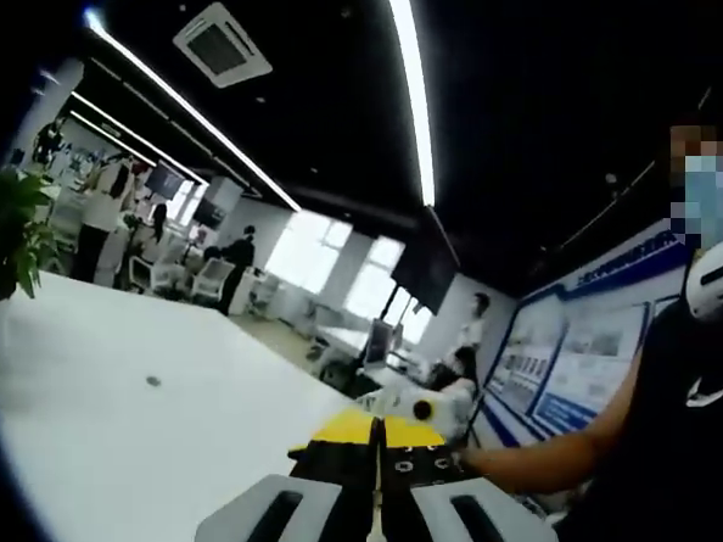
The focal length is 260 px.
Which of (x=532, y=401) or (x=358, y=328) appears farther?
(x=358, y=328)

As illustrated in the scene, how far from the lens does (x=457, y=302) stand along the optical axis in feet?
14.768

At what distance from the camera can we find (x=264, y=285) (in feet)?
14.763

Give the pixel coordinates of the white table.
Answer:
(124,430)

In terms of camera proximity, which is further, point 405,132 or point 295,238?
point 295,238

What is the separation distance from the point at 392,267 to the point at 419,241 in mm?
3978

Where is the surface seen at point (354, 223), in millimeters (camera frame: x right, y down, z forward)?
(-145, -991, 5336)

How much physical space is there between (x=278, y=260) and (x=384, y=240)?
2.303m

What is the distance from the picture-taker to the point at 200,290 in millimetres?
2725

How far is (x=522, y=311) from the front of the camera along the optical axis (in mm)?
3706

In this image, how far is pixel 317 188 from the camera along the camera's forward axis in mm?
4743

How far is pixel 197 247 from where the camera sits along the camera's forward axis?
3.185 m

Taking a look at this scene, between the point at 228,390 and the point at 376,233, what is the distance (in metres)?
4.848

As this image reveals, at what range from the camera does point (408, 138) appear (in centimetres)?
253.7

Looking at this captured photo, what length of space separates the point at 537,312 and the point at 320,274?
3.977 meters

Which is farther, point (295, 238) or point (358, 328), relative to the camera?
point (295, 238)

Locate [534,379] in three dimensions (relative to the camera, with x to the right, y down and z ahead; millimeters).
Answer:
(1845, 1124, 2115)

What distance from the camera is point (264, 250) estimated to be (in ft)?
18.109
